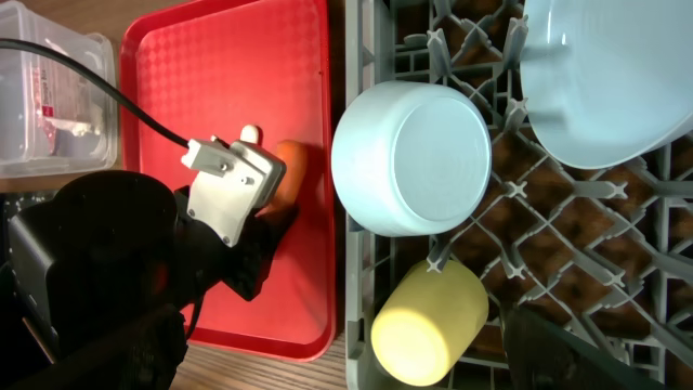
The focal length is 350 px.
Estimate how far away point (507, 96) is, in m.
0.29
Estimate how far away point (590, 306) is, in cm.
28.2
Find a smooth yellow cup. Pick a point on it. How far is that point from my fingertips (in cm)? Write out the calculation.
Where the fingertips would meet: pixel (342, 323), depth: about 9.5 cm
Smooth yellow cup: pixel (434, 312), depth: about 23.4 cm
Forward = object depth - fingertip depth = 23.4 - 9.5 = 13.9 cm
Right of the fingertips: about 6.1 cm
Down from the fingertips: about 4.4 cm
Straight-line distance = sqrt(forward^2 + right^2 + down^2) = sqrt(13.9^2 + 6.1^2 + 4.4^2) = 15.8 cm
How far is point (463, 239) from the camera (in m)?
0.32
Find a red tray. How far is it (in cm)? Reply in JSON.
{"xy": [224, 66], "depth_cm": 41.1}
